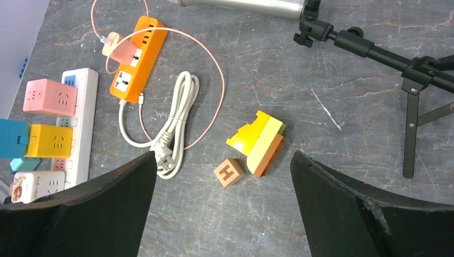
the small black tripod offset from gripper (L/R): 199 mm to the right
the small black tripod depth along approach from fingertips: 111 mm
